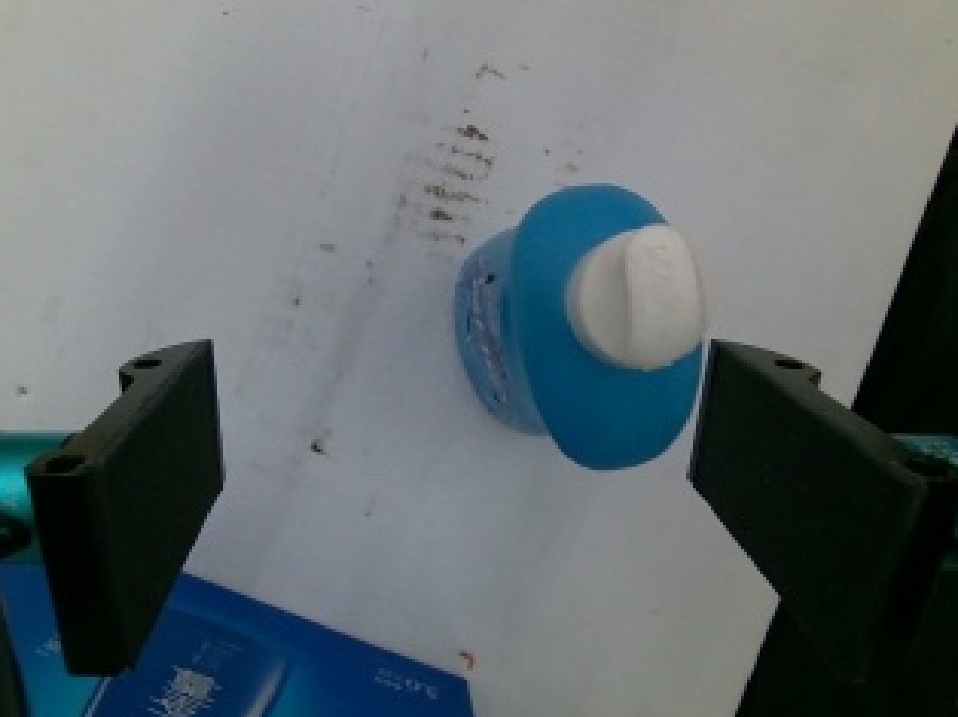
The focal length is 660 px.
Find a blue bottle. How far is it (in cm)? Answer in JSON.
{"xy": [584, 334], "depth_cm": 16.0}
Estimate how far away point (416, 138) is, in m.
0.343
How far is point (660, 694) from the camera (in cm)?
35.1
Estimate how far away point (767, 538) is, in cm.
8.8
